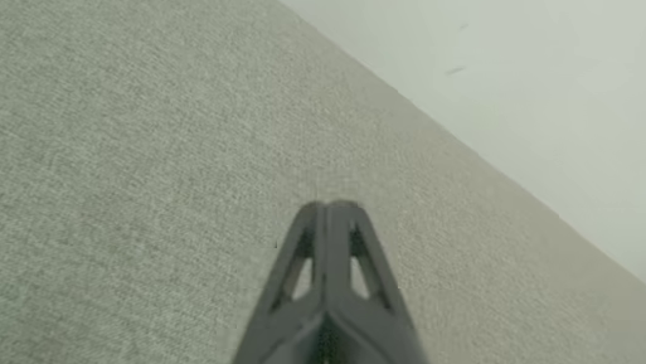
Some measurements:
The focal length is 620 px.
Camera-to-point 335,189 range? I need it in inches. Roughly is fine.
10 inches
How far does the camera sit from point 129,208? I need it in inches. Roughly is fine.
7 inches
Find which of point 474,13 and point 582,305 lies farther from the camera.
point 474,13
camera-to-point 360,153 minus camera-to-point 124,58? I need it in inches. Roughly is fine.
3 inches
